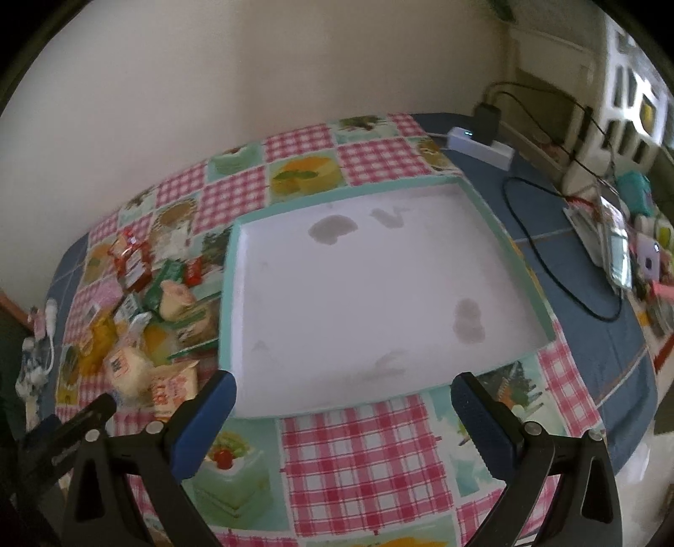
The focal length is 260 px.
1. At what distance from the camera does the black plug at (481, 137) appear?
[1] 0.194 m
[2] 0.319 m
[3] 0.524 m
[2]
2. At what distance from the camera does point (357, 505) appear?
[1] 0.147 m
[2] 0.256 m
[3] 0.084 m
[1]
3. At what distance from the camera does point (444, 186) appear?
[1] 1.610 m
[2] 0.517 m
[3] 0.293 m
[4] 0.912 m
[3]
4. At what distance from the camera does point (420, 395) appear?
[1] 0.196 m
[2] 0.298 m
[1]
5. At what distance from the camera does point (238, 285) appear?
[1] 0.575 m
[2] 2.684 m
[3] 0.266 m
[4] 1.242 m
[3]
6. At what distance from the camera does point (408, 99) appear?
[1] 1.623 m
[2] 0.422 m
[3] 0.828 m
[2]
